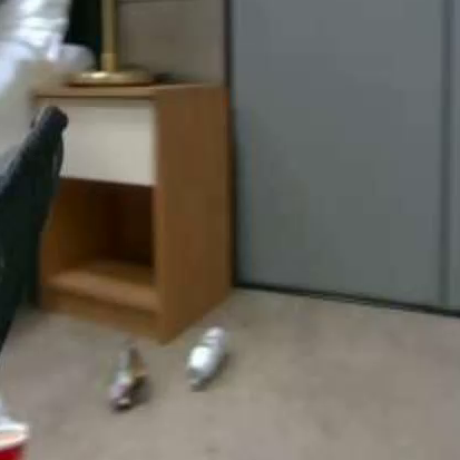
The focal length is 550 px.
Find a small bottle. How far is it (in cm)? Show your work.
Pixel: (209, 353)
Edges: (189, 383), (225, 331)
Span in pixels = √((225 − 189)² + (383 − 331)²) = 63 px
True span ≈ 11.9 cm
Distance = focal length × true span / span in pixels = 550 × 11.9 / 63 = 103.9 cm
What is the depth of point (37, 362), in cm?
110.9
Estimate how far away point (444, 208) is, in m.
1.290
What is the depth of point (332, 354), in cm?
114.0
